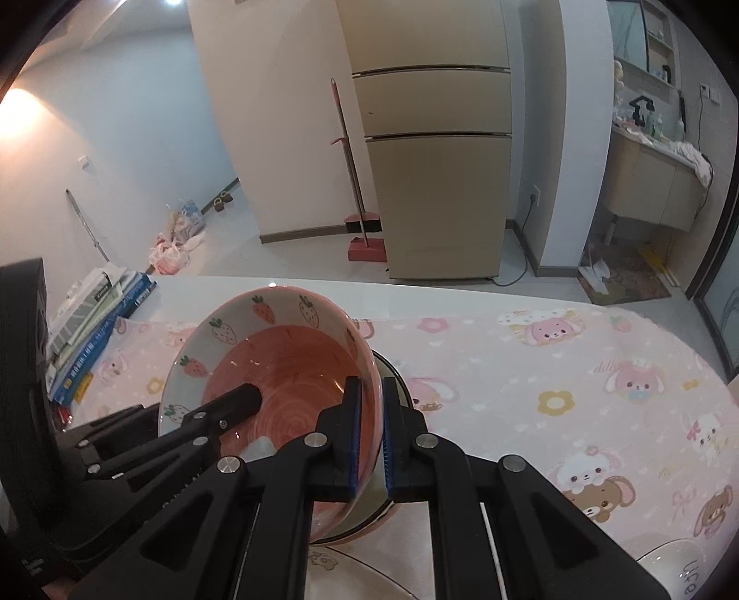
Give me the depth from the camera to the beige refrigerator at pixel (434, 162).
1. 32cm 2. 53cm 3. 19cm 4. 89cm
4
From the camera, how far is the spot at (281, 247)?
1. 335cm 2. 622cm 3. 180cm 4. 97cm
3
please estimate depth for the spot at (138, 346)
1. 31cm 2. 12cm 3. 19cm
1
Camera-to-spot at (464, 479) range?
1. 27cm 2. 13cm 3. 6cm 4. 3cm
3
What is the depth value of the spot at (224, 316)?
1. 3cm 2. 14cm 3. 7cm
2
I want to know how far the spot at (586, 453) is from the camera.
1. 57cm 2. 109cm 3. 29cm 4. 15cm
4
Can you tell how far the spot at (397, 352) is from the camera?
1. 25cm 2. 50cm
1
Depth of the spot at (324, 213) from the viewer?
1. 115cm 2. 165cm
2
